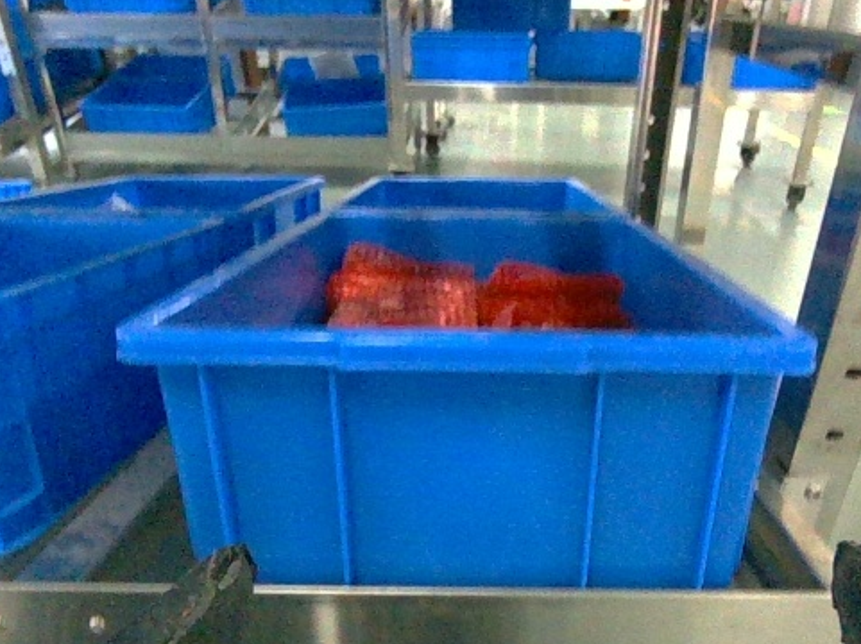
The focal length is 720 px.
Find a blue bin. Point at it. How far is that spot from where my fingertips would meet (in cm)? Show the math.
Where the fingertips would meet: at (539, 575), depth ~ 10.1 cm
Blue bin: at (484, 458), depth ~ 38.4 cm
Forward = object depth - fingertip depth = 38.4 - 10.1 = 28.3 cm
Right of the fingertips ~ -0.4 cm
Down from the fingertips ~ 0.1 cm
Total distance = sqrt(forward**2 + right**2 + down**2) = sqrt(28.3**2 + (-0.4)**2 + 0.1**2) = 28.3 cm
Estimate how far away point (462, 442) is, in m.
0.38
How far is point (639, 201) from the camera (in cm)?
104.6
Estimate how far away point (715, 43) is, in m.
1.02
